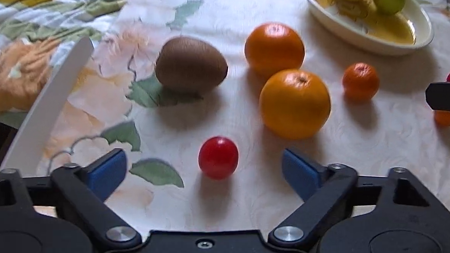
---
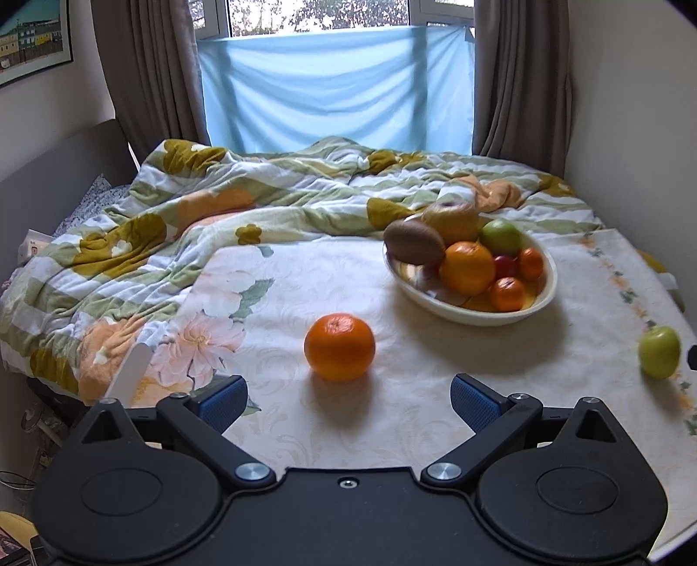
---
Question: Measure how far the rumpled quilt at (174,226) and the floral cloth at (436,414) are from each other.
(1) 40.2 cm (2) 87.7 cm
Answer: (2)

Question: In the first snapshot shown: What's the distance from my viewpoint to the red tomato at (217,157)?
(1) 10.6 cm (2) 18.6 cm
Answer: (2)

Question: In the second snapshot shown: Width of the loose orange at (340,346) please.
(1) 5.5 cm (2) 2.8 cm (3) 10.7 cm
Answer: (1)

